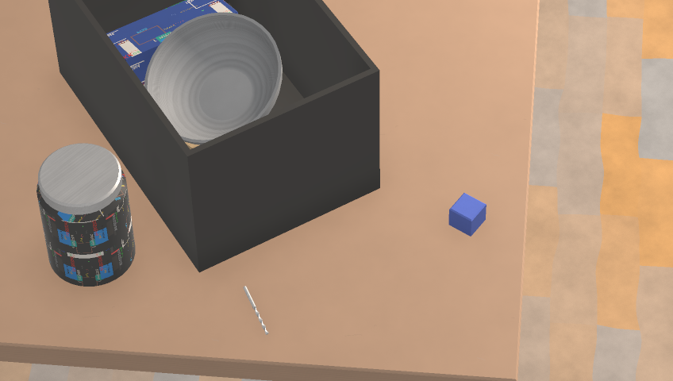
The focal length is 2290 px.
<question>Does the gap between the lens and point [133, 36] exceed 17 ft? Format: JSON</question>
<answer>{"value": false}</answer>
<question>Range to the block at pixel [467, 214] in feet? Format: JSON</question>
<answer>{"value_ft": 7.1}</answer>
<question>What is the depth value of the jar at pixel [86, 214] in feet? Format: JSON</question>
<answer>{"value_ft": 6.8}</answer>
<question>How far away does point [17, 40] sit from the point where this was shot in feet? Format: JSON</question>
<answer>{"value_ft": 7.7}</answer>
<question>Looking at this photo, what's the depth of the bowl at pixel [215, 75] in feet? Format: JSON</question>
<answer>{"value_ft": 7.3}</answer>
